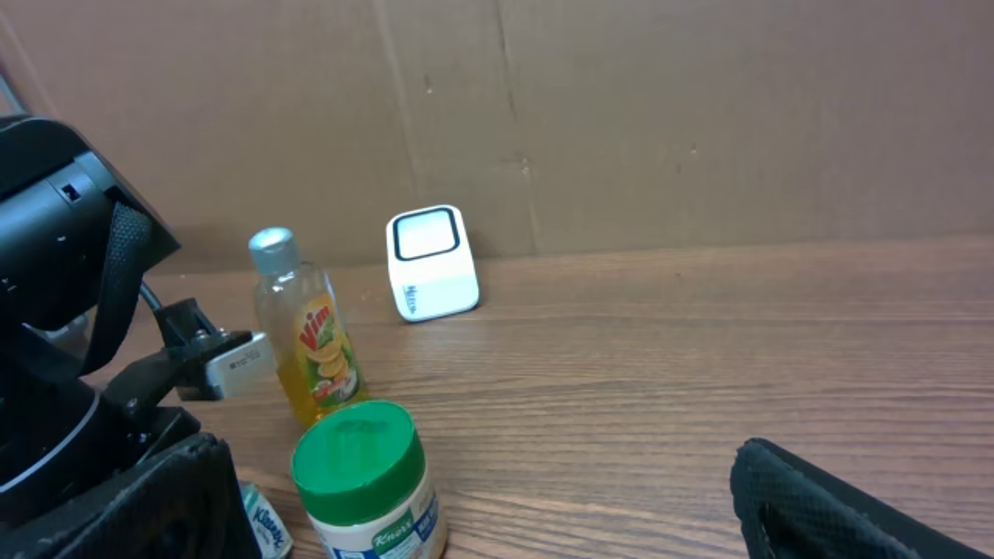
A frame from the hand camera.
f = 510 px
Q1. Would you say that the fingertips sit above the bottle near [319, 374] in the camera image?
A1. No.

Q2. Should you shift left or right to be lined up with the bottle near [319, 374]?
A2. Looks like left.

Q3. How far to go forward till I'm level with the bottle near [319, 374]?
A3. About 24.3 cm along the axis.

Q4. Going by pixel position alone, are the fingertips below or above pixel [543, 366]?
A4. The fingertips appear below pixel [543, 366] in the camera image.

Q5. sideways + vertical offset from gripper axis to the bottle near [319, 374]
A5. It's 13.3 cm left and 15.4 cm down.

